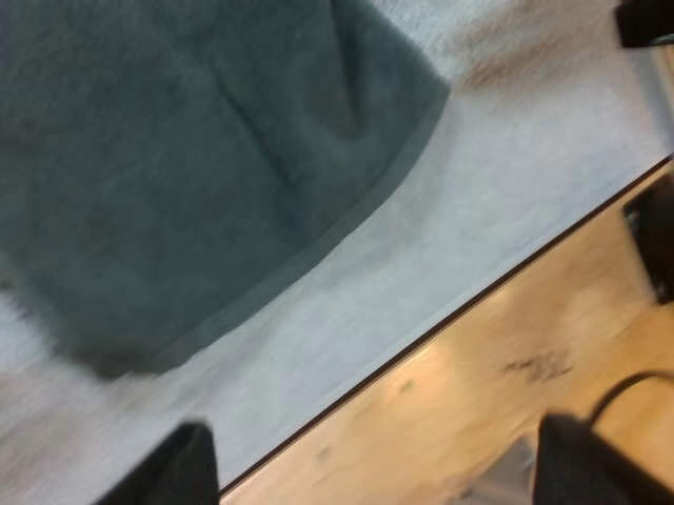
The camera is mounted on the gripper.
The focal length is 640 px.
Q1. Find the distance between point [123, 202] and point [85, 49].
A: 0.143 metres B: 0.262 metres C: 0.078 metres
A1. C: 0.078 metres

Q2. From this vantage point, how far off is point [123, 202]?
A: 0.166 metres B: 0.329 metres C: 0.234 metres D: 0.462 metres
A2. B: 0.329 metres

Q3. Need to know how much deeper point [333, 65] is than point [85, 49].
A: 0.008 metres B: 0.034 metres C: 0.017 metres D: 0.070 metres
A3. D: 0.070 metres

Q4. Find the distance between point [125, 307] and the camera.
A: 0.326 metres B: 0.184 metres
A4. A: 0.326 metres

